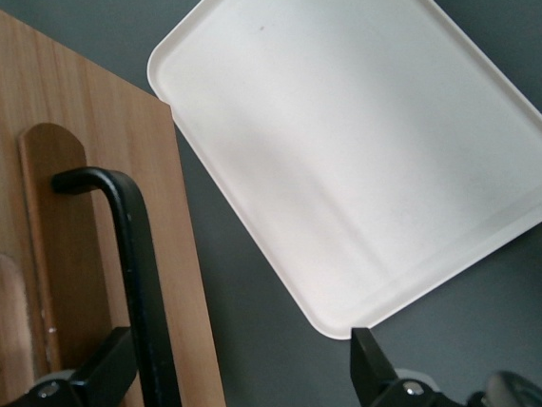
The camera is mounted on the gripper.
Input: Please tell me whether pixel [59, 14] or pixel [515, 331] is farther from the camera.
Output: Pixel [59, 14], I'd say.
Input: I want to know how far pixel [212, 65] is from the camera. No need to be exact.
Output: Roughly 412 millimeters.
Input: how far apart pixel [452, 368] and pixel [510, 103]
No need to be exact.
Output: Approximately 243 millimeters.
